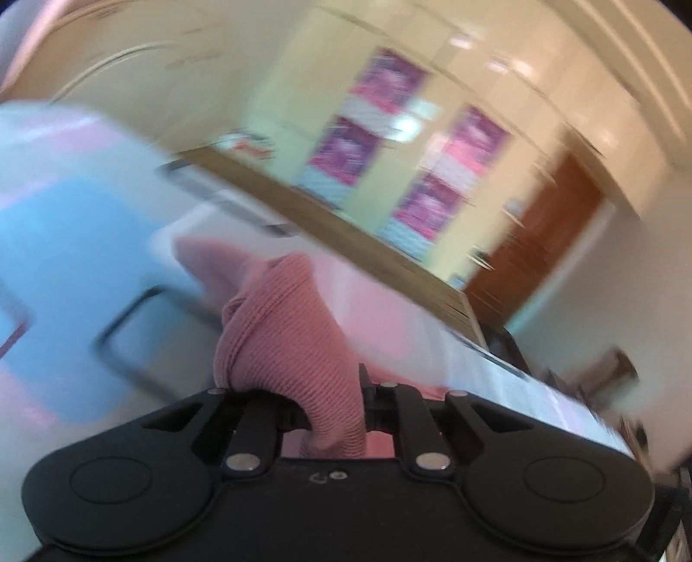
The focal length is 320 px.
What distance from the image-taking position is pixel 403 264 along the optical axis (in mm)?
1950

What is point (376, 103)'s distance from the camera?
6.705 feet

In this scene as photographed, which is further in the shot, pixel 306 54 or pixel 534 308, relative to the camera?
pixel 534 308

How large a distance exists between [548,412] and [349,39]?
98.13 inches

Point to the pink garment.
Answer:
(286, 328)

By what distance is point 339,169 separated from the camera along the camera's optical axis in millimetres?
2311

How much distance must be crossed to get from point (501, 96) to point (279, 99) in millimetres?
1703

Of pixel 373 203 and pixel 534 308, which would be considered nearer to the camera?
pixel 373 203

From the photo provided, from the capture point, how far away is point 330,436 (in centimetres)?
9.9

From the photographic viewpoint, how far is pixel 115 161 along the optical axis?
386mm

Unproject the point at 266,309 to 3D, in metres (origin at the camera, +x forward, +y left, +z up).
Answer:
(0.096, 0.023, -0.004)

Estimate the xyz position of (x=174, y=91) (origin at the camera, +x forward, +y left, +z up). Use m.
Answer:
(1.066, 0.731, 0.899)

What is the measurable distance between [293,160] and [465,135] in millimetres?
1341

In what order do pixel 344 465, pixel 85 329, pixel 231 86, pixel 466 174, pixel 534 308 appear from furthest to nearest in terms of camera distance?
pixel 534 308 → pixel 466 174 → pixel 231 86 → pixel 85 329 → pixel 344 465

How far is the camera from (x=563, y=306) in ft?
9.26

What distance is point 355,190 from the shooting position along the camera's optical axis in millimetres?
2375

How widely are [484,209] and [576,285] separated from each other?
152.3 cm

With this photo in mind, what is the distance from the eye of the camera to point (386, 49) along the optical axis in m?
1.82
